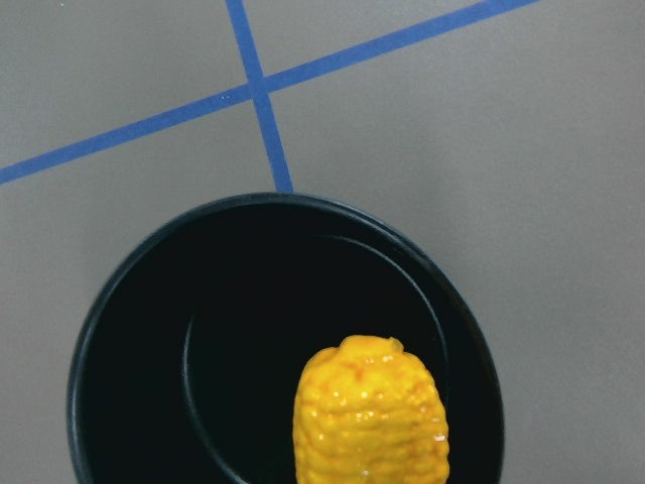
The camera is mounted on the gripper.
By my estimate, pixel x=137, y=255 is 187 millimetres from the camera.
From where the picture was taken, pixel x=458, y=201 is about 256 millimetres away.
In the real scene, pixel x=150, y=355 and pixel x=579, y=154 are separated by 246 millimetres, point to point.
